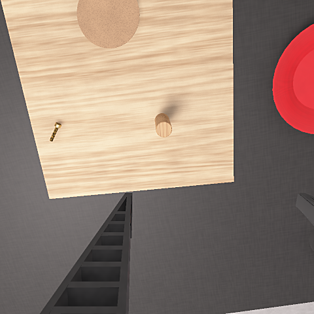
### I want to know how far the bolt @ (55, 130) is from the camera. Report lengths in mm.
504

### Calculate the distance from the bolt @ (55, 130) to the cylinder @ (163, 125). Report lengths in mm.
195

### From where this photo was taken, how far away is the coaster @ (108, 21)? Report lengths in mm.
452

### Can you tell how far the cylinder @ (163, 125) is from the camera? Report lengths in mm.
451

